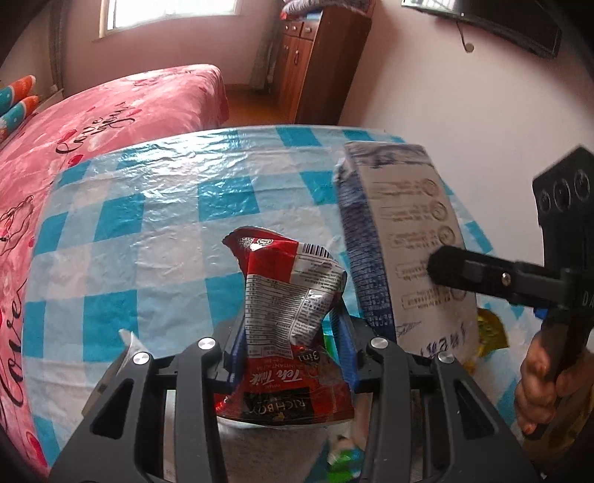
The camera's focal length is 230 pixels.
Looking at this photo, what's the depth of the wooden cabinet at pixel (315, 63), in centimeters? It's roughly 102.3cm from the lens.
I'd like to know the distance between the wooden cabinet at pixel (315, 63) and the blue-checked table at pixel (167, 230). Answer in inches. Close to 53.3in.
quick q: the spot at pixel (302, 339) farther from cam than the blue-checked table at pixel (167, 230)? no
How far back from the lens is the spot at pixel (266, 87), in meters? Close to 1.901m.
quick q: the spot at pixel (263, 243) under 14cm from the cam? yes
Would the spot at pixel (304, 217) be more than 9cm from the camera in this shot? yes
